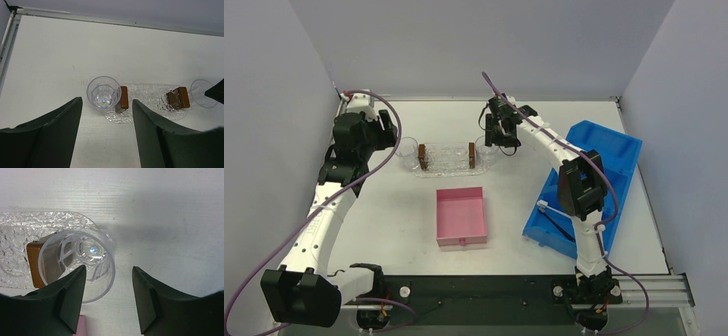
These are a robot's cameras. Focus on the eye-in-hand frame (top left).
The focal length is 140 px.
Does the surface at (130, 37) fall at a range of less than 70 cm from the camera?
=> Yes.
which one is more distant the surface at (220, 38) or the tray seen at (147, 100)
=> The surface at (220, 38) is the farther one.
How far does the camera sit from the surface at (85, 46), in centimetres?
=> It's 47.4 cm away.
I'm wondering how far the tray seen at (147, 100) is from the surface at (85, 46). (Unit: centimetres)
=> About 27.2 cm.
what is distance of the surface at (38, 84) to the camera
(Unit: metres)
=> About 0.407 m.
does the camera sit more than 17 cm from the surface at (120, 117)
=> Yes.
